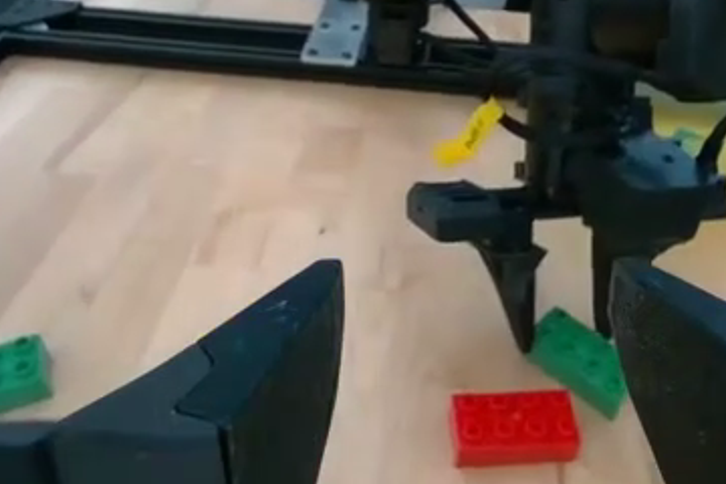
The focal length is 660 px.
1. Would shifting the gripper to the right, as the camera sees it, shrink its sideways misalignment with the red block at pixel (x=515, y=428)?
yes
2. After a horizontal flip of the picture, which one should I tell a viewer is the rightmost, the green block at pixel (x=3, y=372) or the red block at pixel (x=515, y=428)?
the green block
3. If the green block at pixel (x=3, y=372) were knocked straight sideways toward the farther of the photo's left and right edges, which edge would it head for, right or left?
right
